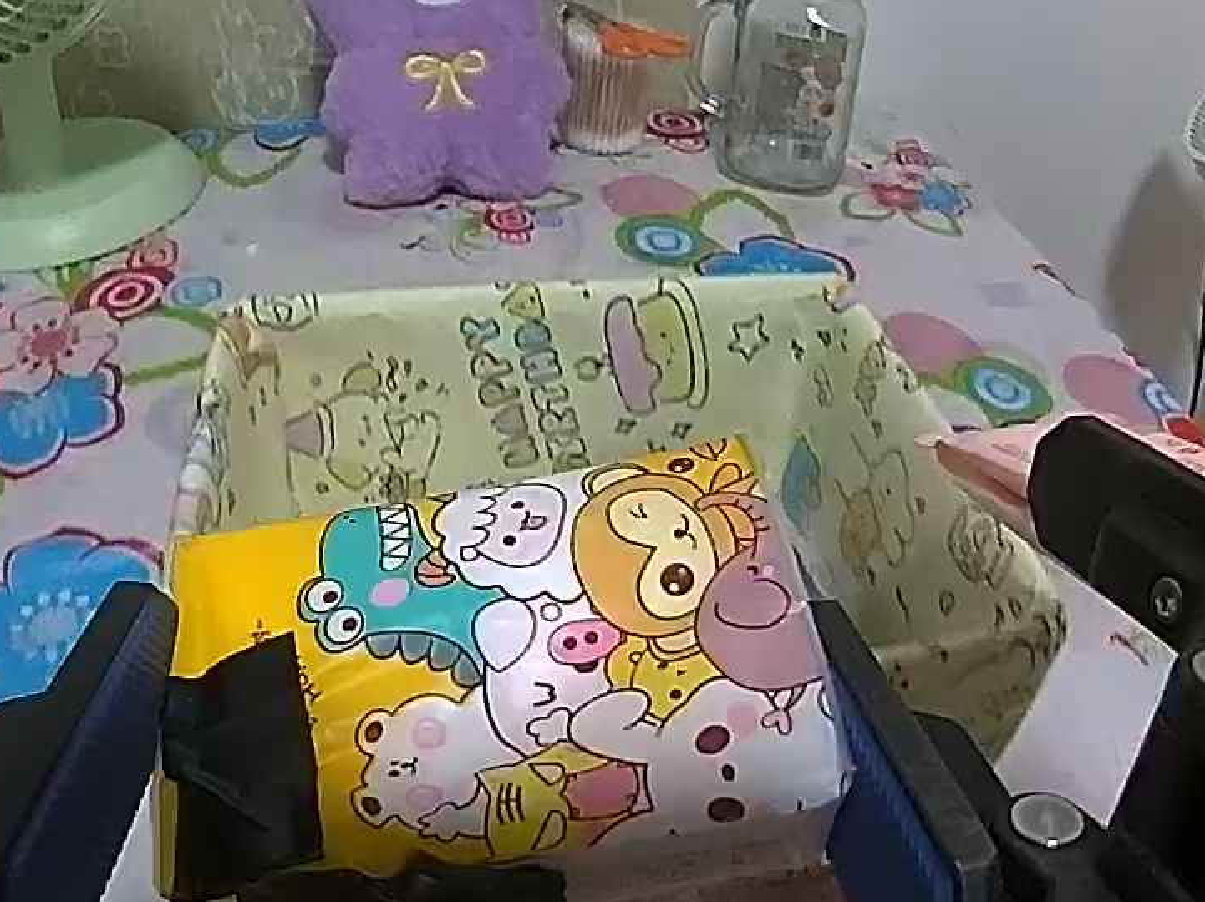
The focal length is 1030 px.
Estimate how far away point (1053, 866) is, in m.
0.063
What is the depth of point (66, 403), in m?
0.418
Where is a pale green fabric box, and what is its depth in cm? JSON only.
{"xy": [627, 344], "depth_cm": 31.2}
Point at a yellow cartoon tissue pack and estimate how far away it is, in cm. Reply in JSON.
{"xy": [508, 652], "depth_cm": 10.6}
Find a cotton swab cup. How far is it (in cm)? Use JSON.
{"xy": [609, 87], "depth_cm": 60.5}
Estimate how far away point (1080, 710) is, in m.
0.276
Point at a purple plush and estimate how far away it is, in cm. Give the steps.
Position in the image: (437, 19)
Edges: (321, 40), (558, 8)
Size in pixels = sqrt((558 - 321)^2 + (40 - 8)^2) = 239 px
Real size: about 13.7 cm
Distance from the camera = focal length * real size / size in pixels = 1030 * 13.7 / 239 = 59.0 cm
